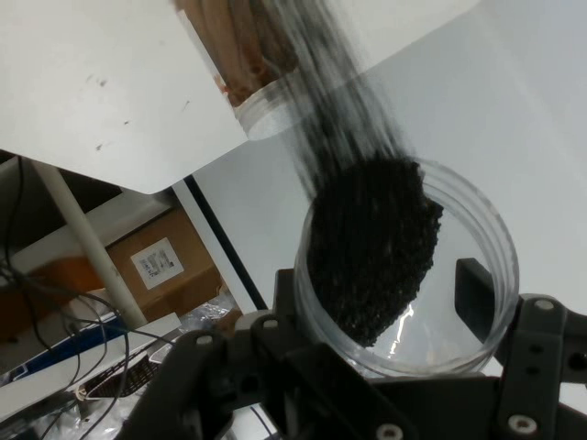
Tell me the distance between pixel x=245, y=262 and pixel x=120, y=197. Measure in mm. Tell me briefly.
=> I get 319 mm.
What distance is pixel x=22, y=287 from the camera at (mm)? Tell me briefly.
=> 1288 mm.
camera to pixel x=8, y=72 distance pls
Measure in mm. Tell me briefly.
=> I'd estimate 385 mm.
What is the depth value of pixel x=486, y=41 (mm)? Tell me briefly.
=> Its depth is about 1044 mm.
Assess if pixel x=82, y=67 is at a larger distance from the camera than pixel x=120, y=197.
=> no
